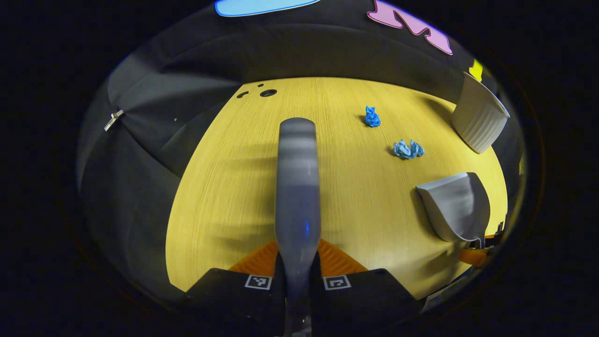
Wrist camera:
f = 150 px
The camera sees the surface at (325,260) at a depth of 9.3 cm.
Looking through the camera, the grey broom @ (297,187) is about 11.1 cm away.
The yellow table @ (224,196) lies at roughly 21.8 cm from the camera.
The photo places the surface at (345,182) at a depth of 21.6 cm.
Relative to the camera, the surface at (372,145) sits at a depth of 25.1 cm.
The range from the camera to the surface at (297,238) is 9.8 cm.
Going straight from the surface at (325,260) to the yellow table @ (224,196) covers 18.9 cm.
In the real scene, the surface at (297,238) and the surface at (266,77) are separated by 55.2 cm, point to point.
